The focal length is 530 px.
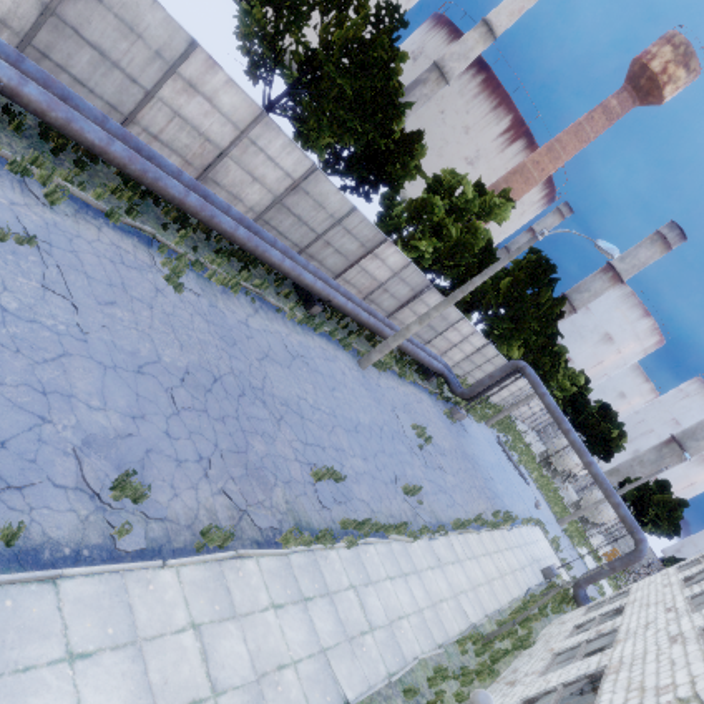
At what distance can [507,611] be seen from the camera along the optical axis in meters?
19.3

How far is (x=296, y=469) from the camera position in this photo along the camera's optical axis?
13.1 m

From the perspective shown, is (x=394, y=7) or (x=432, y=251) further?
(x=432, y=251)

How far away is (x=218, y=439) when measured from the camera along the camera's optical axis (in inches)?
443

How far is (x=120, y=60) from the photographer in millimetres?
14502

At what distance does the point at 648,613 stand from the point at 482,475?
1542 cm

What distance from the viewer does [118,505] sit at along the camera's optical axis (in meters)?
7.96

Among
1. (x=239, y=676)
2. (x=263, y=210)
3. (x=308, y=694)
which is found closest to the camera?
(x=239, y=676)

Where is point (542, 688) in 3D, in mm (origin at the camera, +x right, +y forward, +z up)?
(4256, 11201, -7544)

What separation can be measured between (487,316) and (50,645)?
3617cm

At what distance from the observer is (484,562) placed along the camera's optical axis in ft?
67.7

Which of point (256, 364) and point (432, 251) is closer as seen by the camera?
point (256, 364)

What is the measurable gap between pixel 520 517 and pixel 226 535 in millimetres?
25968

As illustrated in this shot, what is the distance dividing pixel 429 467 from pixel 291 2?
16.9 m

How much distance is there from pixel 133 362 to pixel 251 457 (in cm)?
326

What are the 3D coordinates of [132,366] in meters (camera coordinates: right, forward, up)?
(-4.32, 10.43, -0.33)

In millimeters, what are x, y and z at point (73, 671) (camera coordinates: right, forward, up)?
(-3314, 5958, -3824)

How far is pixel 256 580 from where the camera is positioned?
9.45 meters

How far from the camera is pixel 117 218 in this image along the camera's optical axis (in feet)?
43.5

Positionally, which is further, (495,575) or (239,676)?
(495,575)

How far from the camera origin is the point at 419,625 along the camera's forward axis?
13308 mm

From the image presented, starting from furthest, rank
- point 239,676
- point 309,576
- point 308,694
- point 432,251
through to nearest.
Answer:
point 432,251 → point 309,576 → point 308,694 → point 239,676

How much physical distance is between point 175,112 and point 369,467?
12126mm
